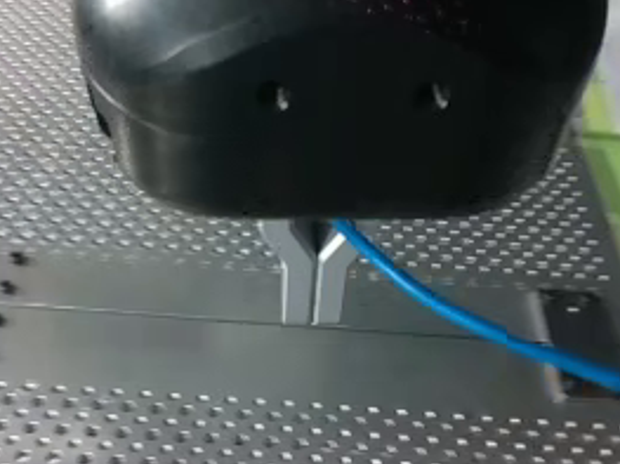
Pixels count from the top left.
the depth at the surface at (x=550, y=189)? 68.4 centimeters
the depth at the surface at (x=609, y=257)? 63.1 centimeters
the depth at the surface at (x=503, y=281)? 59.9 centimeters
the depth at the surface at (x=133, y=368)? 50.1 centimeters
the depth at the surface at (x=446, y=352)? 54.4 centimeters
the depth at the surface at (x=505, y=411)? 51.5 centimeters
